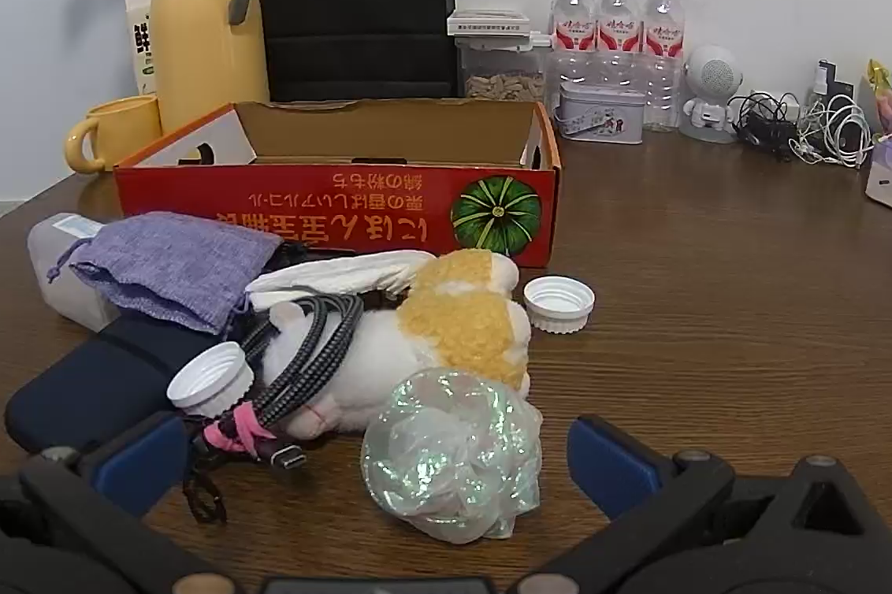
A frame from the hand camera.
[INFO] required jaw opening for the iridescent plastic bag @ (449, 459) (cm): 6.4
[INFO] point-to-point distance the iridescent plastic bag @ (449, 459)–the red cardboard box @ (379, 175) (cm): 23.3
